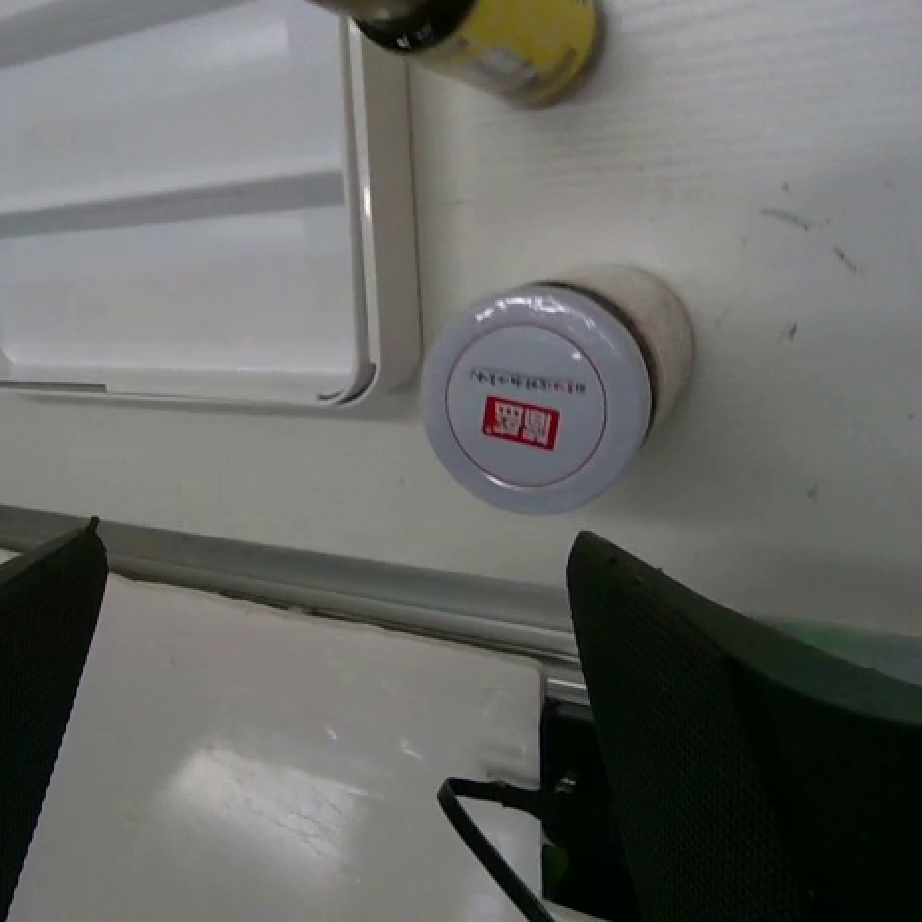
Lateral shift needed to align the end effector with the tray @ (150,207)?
Left 9.7 centimeters
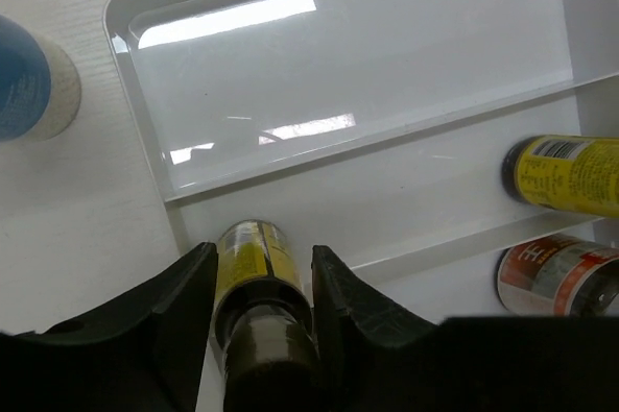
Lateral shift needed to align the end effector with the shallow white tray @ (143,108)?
Left 7.2 centimeters
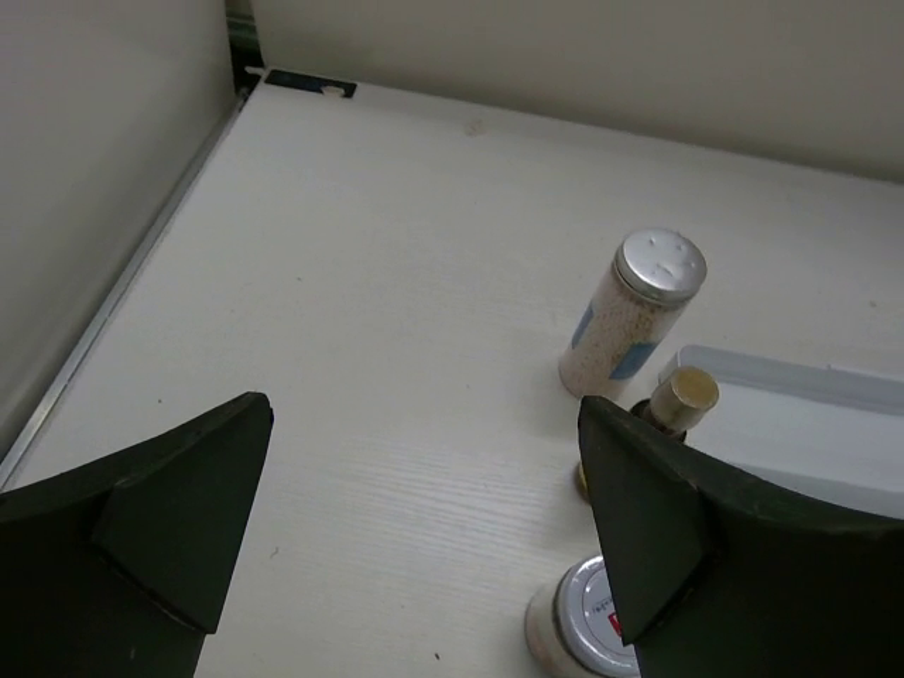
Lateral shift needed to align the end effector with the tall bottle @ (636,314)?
Right 13.3 centimeters
